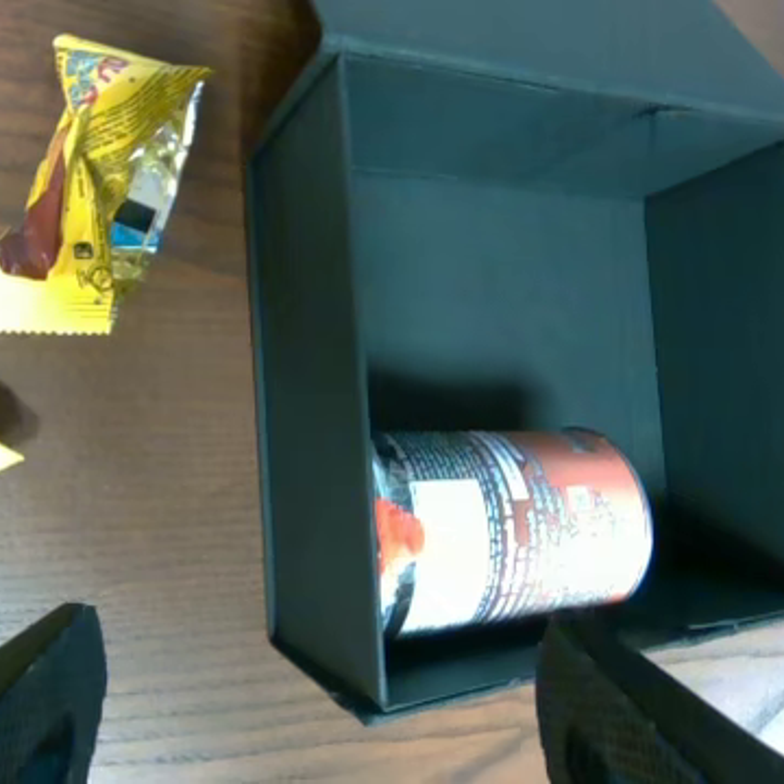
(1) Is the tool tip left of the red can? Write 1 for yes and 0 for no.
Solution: 1
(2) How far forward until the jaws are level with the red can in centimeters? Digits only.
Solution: 10.3
